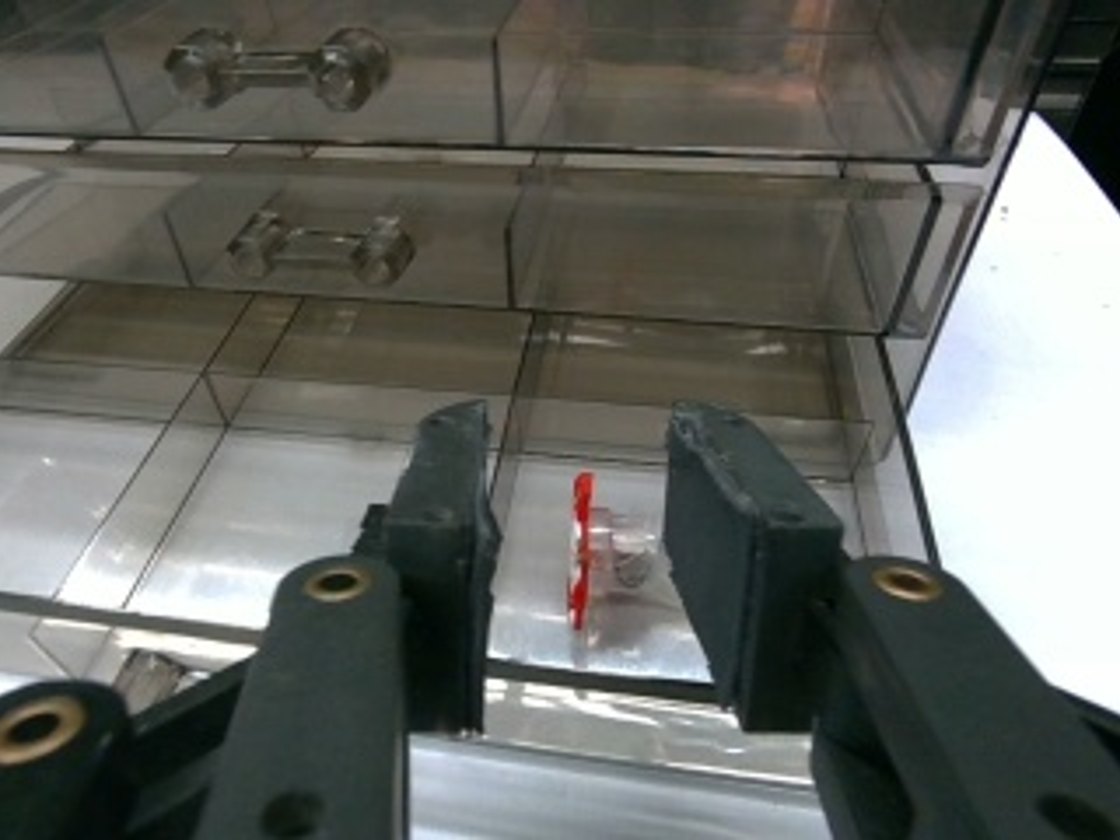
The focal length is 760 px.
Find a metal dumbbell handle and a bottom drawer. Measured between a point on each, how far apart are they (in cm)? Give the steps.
Metal dumbbell handle: pixel (211, 64), depth ≈ 12.6 cm
Bottom drawer: pixel (78, 481), depth ≈ 17.7 cm
Difference across the image ≈ 9.0 cm
Depth difference = 17.7 - 12.6 = 5.1 cm
Straight-line distance = √(difference across the image² + depth difference²) = √(9.0² + 5.1²) = 10.3 cm
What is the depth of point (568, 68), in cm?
12.2
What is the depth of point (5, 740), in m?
0.05
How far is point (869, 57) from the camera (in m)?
0.11
